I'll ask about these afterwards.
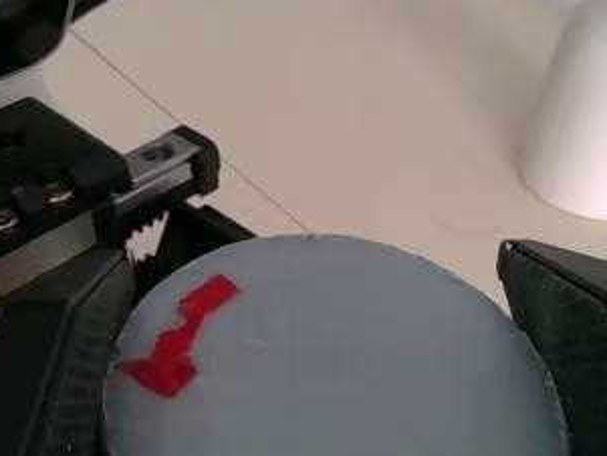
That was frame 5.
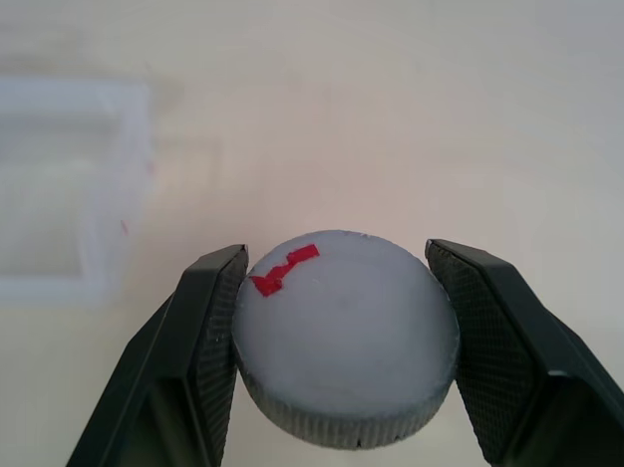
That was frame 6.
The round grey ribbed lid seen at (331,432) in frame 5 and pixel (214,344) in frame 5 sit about 16 millimetres from each other.
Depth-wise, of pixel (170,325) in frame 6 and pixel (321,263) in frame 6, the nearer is pixel (170,325) in frame 6.
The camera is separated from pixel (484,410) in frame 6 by 71 millimetres.
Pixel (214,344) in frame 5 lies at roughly 87 millimetres from the camera.
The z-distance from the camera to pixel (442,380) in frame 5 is 85 millimetres.
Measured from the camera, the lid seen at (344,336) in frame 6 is 75 millimetres away.
